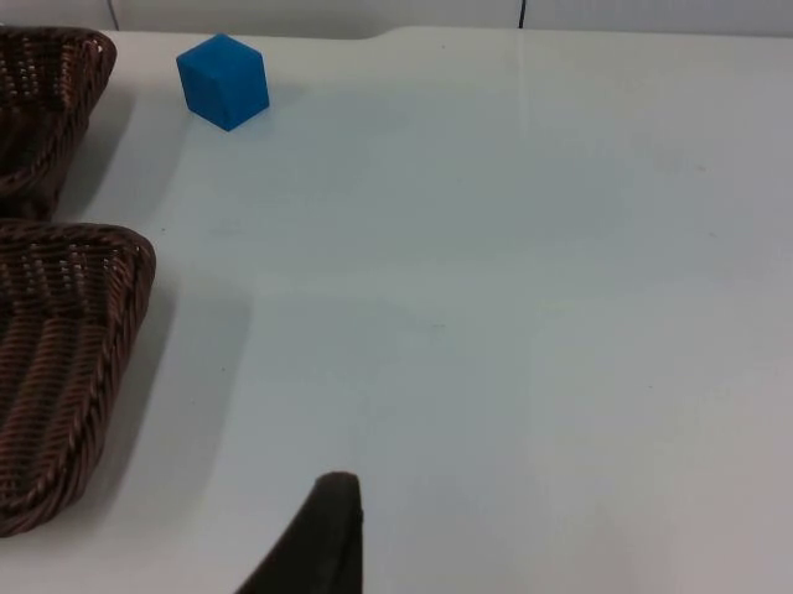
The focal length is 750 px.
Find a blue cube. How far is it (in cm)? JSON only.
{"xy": [222, 81], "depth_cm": 59.2}
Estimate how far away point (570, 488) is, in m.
0.420
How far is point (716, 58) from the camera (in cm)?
69.8
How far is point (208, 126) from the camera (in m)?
0.630
